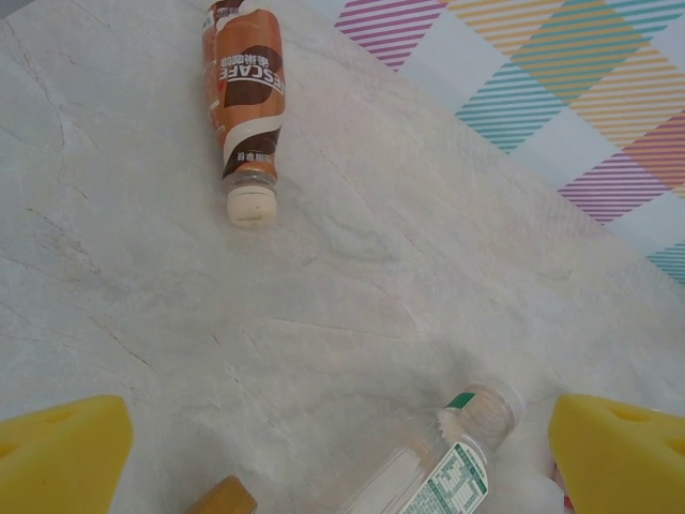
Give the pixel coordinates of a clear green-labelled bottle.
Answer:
(450, 466)

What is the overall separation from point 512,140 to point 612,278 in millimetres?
207

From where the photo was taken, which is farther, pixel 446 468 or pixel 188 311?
pixel 188 311

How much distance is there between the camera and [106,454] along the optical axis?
85 millimetres

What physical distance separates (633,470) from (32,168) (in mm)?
300

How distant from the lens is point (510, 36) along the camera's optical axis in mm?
427

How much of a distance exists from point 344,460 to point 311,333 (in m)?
0.08

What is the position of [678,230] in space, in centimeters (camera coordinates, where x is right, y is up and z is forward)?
(44.3, 3.6, 53.9)

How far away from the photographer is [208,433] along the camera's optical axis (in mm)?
228

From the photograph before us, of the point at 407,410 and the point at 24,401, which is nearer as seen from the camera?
the point at 24,401

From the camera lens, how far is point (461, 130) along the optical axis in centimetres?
48.6

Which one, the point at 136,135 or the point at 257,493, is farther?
the point at 136,135

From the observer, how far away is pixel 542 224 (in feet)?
1.57

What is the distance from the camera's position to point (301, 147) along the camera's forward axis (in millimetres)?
353

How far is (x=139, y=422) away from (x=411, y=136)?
13.85 inches

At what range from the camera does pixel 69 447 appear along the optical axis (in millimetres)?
73

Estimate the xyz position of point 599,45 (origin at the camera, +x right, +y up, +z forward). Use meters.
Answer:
(0.260, 0.210, 0.409)

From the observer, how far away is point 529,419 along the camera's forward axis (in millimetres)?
343

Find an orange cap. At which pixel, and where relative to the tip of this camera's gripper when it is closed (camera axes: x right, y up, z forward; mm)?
(218, 498), offset (-53, -71, 92)
